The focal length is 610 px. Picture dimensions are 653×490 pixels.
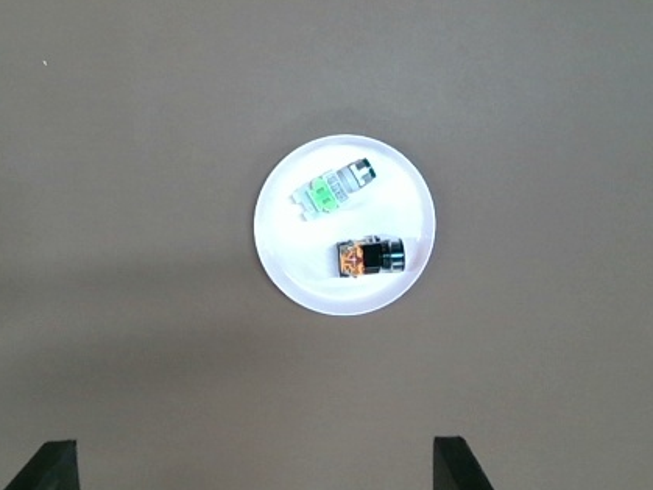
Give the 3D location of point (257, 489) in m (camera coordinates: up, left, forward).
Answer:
(-0.267, 0.076, 0.663)

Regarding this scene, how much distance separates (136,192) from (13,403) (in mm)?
266

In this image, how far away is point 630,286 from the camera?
2.164 ft

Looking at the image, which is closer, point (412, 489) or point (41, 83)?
point (41, 83)

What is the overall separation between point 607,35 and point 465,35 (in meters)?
0.146

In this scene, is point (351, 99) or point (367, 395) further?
point (367, 395)

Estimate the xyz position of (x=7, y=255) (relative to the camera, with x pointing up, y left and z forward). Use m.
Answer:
(-0.011, 0.335, 0.613)

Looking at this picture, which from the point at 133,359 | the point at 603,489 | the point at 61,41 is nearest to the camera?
the point at 61,41

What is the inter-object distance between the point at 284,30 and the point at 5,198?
1.102 feet

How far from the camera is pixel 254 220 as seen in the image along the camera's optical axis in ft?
2.047

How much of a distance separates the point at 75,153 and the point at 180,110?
117mm

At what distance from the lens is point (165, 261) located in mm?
625

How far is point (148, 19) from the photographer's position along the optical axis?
0.592 m

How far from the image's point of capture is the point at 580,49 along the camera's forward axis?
2.045ft

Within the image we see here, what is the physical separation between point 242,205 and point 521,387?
0.359 m

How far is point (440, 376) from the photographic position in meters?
0.660

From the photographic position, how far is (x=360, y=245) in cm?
61.1

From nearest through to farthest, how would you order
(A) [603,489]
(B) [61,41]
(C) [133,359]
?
(B) [61,41] < (C) [133,359] < (A) [603,489]

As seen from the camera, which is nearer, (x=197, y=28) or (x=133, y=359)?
(x=197, y=28)

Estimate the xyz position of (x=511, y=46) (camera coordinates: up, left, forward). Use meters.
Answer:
(0.203, -0.188, 0.618)

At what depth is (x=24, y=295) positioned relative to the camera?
61.9 centimetres

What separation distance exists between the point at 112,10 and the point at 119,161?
5.96 inches

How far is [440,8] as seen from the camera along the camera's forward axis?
1.998ft
